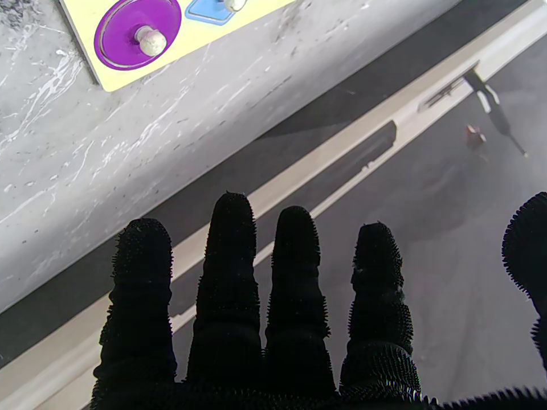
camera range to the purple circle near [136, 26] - 15.9 cm.
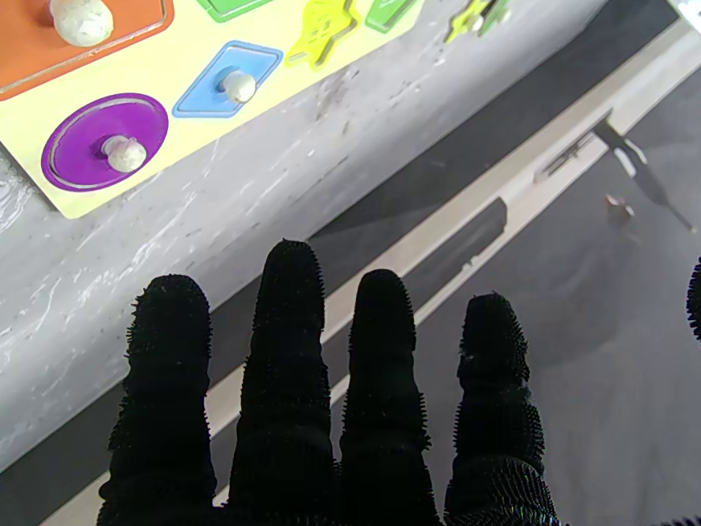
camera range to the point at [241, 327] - 49.6 cm.
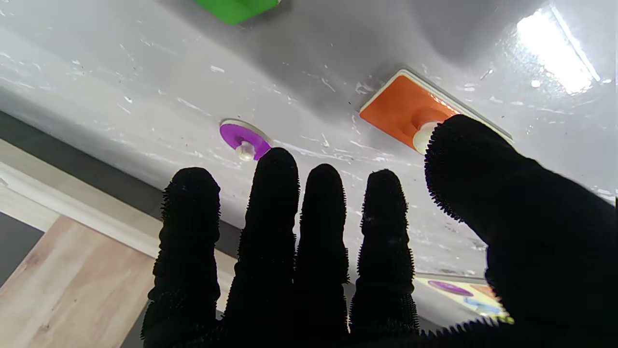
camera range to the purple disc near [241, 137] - 17.9 cm.
